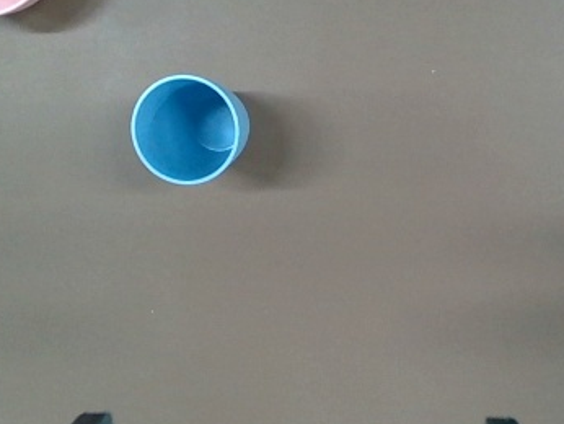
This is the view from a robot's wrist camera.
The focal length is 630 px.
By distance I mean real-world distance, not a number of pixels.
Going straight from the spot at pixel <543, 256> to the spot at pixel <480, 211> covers 7.2 cm.
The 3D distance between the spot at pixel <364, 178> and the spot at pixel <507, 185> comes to 12.6 cm.
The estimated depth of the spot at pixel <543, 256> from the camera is 54.5 cm.
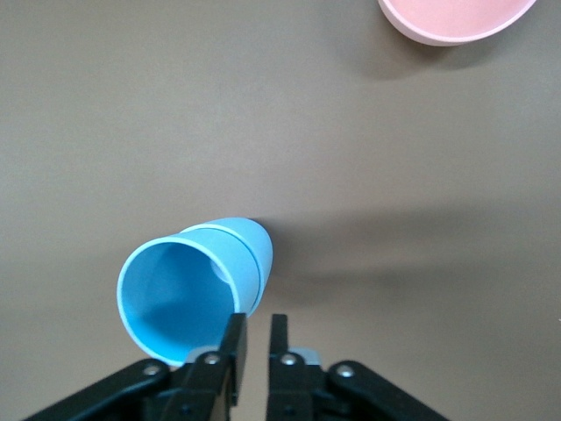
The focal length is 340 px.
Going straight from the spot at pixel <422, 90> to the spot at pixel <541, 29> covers 11.5 cm.
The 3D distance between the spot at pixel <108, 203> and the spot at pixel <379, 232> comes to 28.1 cm.
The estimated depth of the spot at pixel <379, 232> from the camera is 33.7 cm.
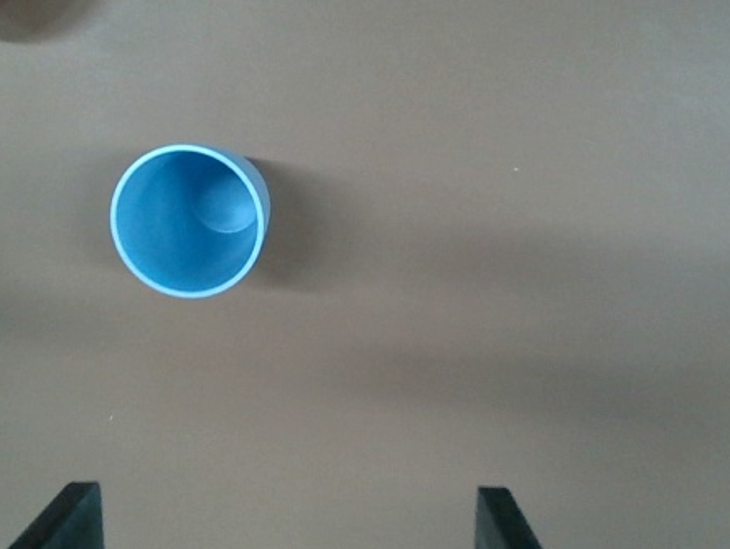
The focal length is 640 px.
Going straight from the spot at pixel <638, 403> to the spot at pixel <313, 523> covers 25.6 cm.
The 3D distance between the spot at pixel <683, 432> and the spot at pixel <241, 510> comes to 33.2 cm.
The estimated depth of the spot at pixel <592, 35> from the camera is 40.1 cm.
